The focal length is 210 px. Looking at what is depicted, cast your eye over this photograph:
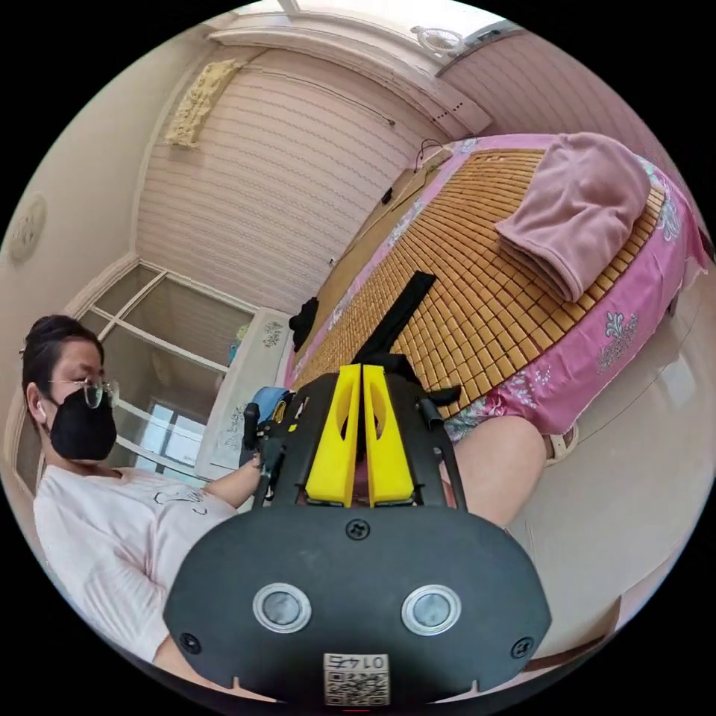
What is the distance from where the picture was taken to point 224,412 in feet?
4.52

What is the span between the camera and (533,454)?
20.3 centimetres

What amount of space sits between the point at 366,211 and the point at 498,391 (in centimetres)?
188.2

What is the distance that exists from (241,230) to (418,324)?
2012mm

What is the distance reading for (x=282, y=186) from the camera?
1338 mm

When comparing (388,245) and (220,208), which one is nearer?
(388,245)

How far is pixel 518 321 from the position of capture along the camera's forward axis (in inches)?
10.97

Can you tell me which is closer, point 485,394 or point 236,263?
point 485,394

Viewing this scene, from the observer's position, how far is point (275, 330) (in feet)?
6.76

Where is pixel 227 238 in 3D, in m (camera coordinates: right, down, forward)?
(-1.268, -1.233, 1.602)

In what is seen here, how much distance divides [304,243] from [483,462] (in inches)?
81.94

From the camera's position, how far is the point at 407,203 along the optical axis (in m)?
0.91

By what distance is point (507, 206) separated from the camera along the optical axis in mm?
337

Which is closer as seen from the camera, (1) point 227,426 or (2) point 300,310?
(1) point 227,426

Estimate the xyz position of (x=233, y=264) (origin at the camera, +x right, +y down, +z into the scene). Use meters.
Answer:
(-1.280, -1.034, 1.809)

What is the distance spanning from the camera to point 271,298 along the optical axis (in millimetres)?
2153

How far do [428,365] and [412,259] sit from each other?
427 mm

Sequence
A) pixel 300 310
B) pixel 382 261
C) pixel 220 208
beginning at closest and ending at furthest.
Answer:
pixel 382 261 < pixel 220 208 < pixel 300 310

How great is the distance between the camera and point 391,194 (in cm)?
121.6

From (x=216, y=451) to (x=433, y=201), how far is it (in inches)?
73.54

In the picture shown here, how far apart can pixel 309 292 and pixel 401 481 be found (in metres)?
2.28

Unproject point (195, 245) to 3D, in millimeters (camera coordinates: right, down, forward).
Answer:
(-1664, -1225, 1576)

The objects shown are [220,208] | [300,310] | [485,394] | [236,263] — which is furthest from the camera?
[300,310]
